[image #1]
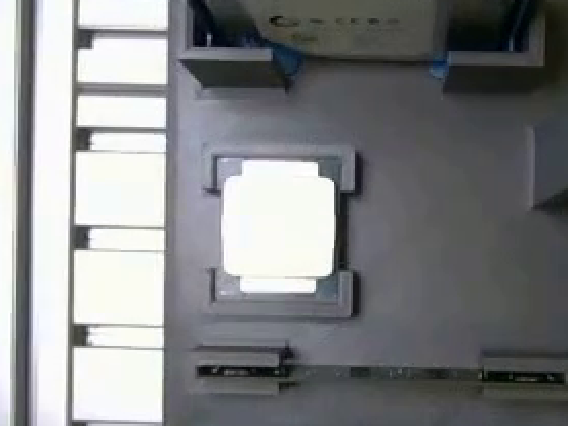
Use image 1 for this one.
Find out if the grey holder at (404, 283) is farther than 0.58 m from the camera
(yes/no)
No
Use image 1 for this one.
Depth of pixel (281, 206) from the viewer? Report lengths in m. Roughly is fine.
0.31 m or so.
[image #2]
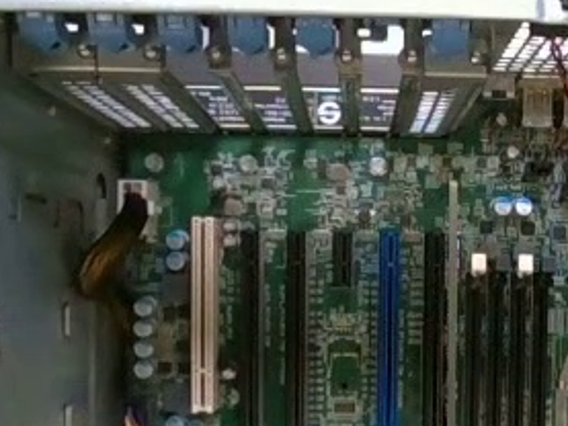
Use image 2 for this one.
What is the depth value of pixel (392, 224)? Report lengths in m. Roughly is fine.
I'd estimate 0.36 m.
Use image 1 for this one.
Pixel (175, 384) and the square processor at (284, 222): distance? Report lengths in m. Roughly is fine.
About 0.08 m, straight-line.
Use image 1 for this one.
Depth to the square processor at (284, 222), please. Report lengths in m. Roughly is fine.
Its depth is about 0.31 m.
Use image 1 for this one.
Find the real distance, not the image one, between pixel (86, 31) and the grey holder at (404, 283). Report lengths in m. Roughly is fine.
It comes to 0.16 m.
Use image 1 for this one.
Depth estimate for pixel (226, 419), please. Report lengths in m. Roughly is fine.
Pixel (226, 419) sits about 0.32 m away.
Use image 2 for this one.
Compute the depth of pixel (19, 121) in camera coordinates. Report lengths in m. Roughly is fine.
Depth: 0.28 m.
